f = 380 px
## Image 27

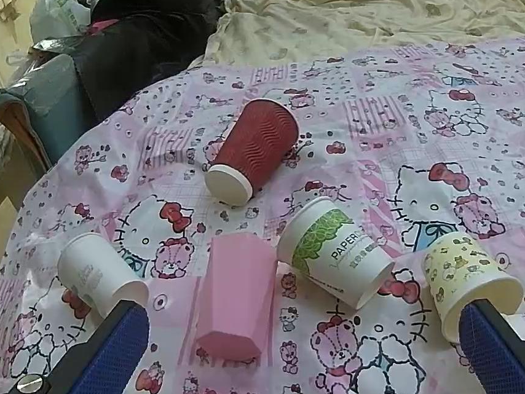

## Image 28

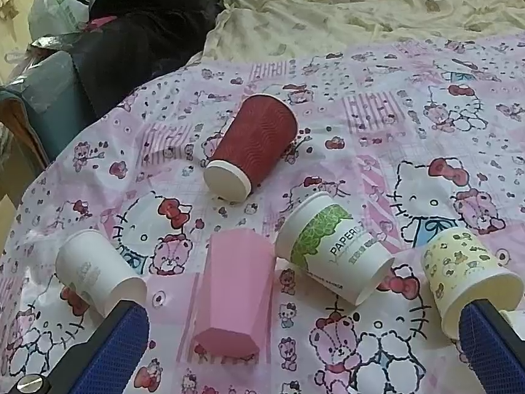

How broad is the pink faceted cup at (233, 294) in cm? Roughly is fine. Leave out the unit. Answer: 6
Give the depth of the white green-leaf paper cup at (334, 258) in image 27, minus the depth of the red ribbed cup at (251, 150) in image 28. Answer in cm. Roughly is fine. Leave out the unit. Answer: -15
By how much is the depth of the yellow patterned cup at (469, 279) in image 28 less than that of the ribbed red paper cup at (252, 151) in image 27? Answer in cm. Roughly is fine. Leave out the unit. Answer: 21
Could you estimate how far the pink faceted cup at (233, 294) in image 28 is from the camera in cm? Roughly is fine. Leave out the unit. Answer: 28
